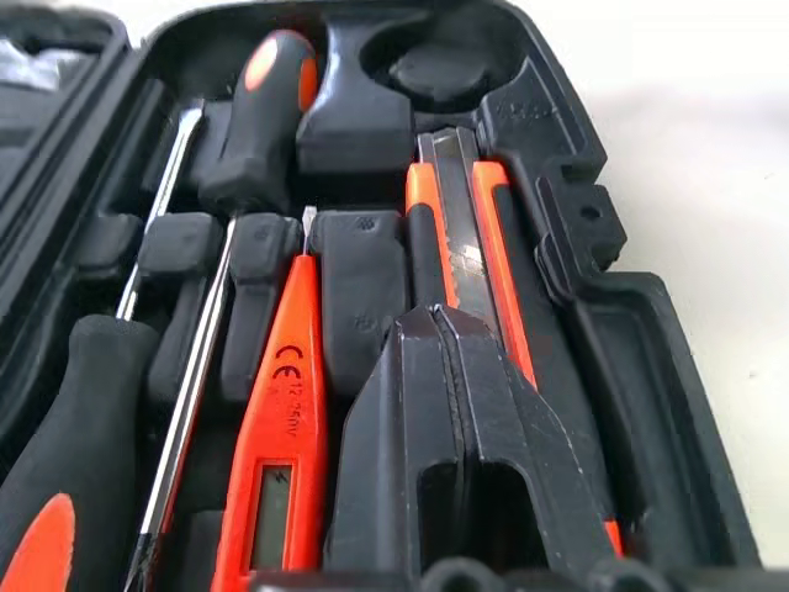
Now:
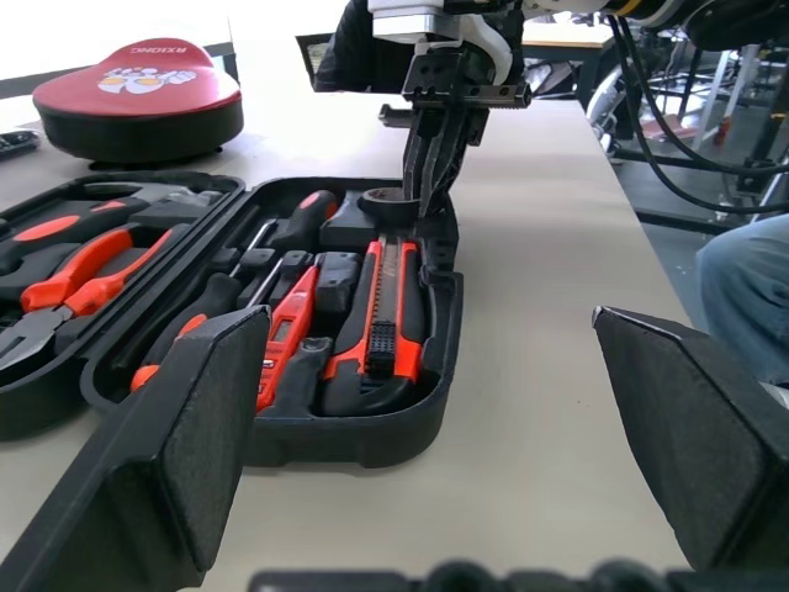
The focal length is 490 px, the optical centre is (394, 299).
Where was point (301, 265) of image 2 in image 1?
[276, 261]
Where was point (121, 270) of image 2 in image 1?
out of view
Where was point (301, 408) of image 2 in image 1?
out of view
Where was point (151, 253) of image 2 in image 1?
out of view
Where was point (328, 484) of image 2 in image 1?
out of view
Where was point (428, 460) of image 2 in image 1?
out of view
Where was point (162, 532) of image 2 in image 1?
on the gripper
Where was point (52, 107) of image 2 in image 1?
out of view
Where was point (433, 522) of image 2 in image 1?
out of view
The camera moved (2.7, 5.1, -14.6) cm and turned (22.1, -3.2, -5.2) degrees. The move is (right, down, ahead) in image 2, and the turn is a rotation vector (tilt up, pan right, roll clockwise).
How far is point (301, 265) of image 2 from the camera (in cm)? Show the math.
In image 1: (276, 261)
Lens distortion: small
Without the rotation = (276, 261) rotated by (-22.1, 3.2, 5.2) degrees = (296, 444)
Disparity in y = 444 - 265 = 179 px
Pixels from centre = 444 - 299 = 145 px
Depth = (focal length * move down - pixels from centre * move ahead) / disparity = (490 * 5.1 - 145 * (-14.6)) / 179 = (2499 - (-2117)) / 179 = 4616 / 179 = 25.8 cm
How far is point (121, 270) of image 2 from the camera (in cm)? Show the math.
In image 1: out of view, so can't triangulate
Depth by eye ≈ 25.5 cm
